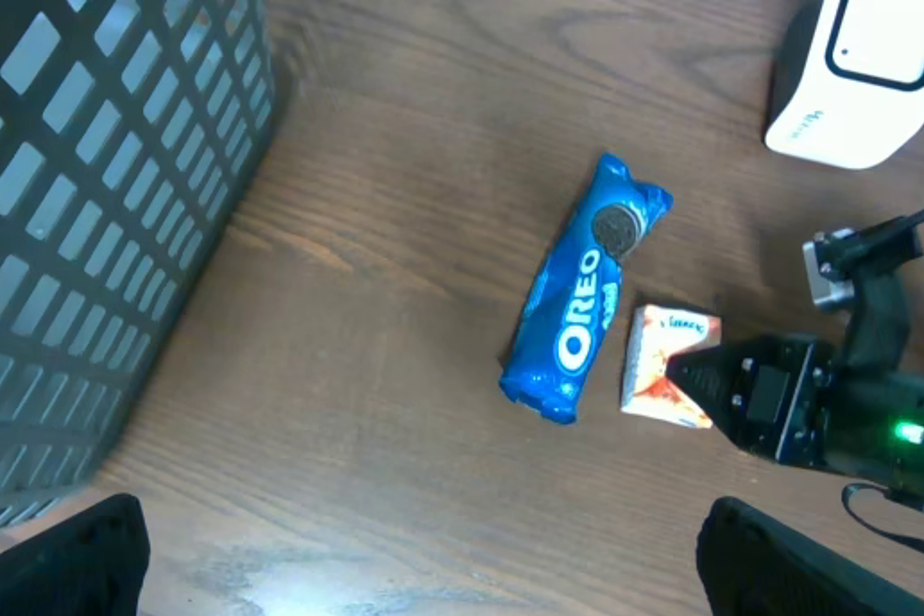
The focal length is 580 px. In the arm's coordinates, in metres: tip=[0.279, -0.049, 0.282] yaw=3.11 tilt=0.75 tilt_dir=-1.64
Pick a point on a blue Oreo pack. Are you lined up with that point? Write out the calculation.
Blue Oreo pack: at (572, 303)
Going straight down, the gripper lands at: (401, 505)
Gap right in the image ≈ 0.110 m
Gap up in the image ≈ 0.130 m
Image right, in the arm's axes = (cos(yaw), sin(yaw)) = (cos(3.11), sin(3.11)) = (-1.000, 0.032)
Image up, in the arm's axes = (-sin(yaw), cos(yaw)) = (-0.032, -1.000)
Move = gap right · image right + gap up · image up = 0.110 · (-1.000, 0.032) + 0.130 · (-0.032, -1.000) = (-0.114, -0.126) m
New position = tip + move = (0.279, -0.049) + (-0.114, -0.126) = (0.165, -0.175) m
Distance to move = √((-0.114)² + (-0.126)²) = 0.170 m
Lined up (within 0.02 m)? 0.170 ≥ 0.02, so no
